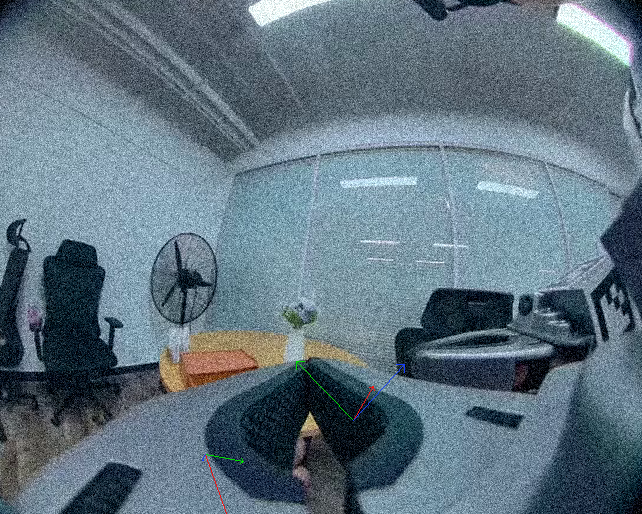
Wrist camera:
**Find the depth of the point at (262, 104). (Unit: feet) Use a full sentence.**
The depth of the point at (262, 104) is 6.1 feet.

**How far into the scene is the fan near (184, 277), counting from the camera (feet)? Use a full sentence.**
The fan near (184, 277) has a depth from the camera of 4.2 feet.

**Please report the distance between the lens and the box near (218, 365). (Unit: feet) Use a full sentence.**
The range from the camera to the box near (218, 365) is 1.6 feet.

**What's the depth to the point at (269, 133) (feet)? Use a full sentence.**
The point at (269, 133) has a depth from the camera of 6.6 feet.

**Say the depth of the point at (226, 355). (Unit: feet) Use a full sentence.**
The distance from the camera to the point at (226, 355) is 1.8 feet.

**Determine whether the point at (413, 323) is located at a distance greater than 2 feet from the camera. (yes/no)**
Yes.

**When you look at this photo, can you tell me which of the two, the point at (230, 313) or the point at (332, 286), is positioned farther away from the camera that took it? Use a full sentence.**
Checking the point at (230, 313) against the point at (332, 286), the farther from the camera turns out to be the point at (230, 313).

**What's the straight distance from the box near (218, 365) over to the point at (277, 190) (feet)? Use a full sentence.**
distance from the box near (218, 365) to the point at (277, 190) is roughly 5.4 feet

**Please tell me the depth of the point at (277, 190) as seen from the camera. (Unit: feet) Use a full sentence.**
The distance from the camera to the point at (277, 190) is 5.7 feet.

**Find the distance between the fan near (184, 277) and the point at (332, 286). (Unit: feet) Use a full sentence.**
From the fan near (184, 277) to the point at (332, 286) it is 4.1 feet.

